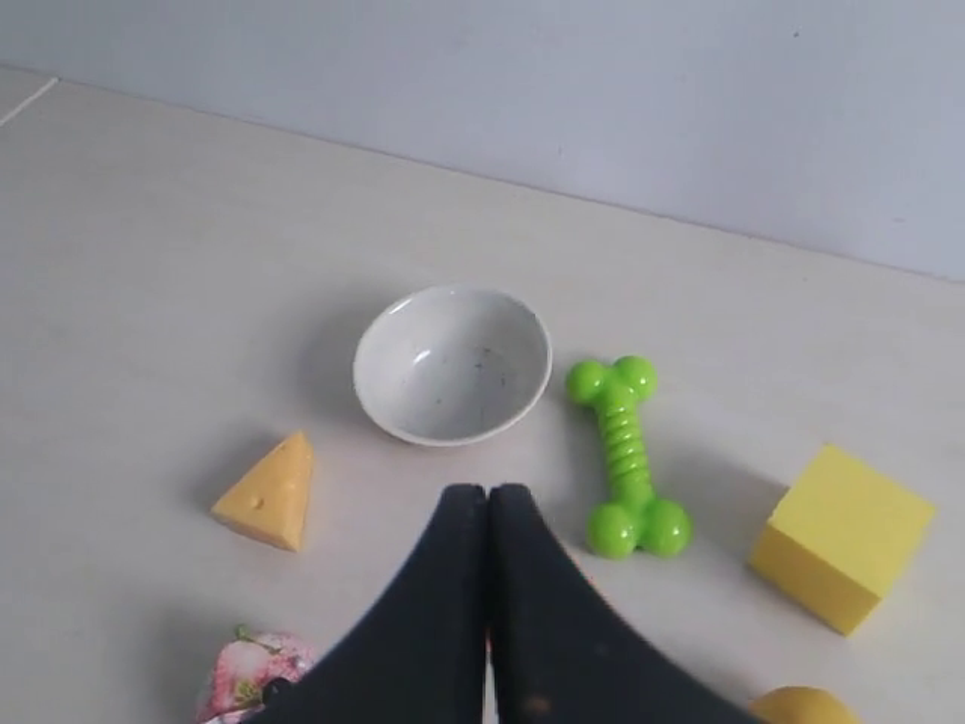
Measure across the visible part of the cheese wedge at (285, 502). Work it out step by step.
True size ≈ 4.6 cm
Edges: (252, 467), (304, 522)
Size in pixels = √((304 − 252)² + (522 − 467)²) = 76 px
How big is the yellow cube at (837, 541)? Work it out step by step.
True size ≈ 8.0 cm
Edges: (796, 600), (883, 477)
Size in pixels = √((883 − 796)² + (600 − 477)²) = 151 px
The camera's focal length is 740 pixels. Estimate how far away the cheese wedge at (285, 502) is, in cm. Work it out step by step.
Depth = focal length × true size / size in pixels = 740 × 4.6 / 76 = 44.8 cm
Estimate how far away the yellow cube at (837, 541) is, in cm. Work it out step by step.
Depth = focal length × true size / size in pixels = 740 × 8.0 / 151 = 39.2 cm
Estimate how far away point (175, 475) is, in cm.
49.8
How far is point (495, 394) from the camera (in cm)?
50.1
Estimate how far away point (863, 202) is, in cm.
51.0
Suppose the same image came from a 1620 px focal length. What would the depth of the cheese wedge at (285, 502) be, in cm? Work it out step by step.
Depth = focal length × true size / size in pixels = 1620 × 4.6 / 76 = 98.1 cm
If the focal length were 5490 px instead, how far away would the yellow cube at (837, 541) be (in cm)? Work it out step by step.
Depth = focal length × true size / size in pixels = 5490 × 8.0 / 151 = 290.9 cm
